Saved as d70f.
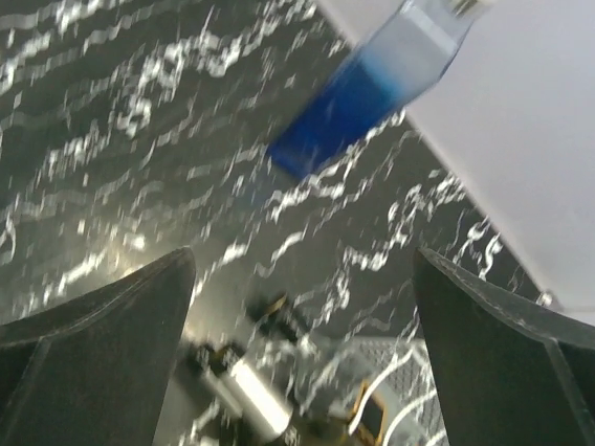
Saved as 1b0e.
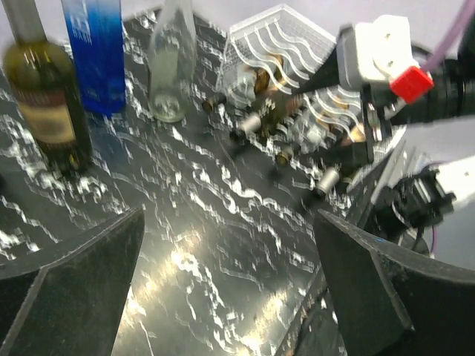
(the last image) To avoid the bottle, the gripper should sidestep right.
